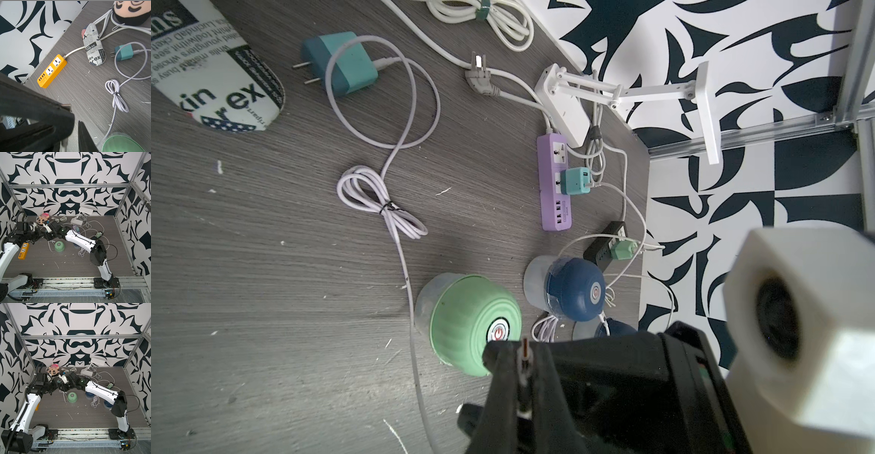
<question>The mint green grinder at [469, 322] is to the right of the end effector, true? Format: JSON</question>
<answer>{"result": false}</answer>
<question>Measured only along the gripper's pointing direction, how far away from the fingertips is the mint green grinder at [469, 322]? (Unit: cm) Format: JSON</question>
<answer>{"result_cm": 9.8}</answer>
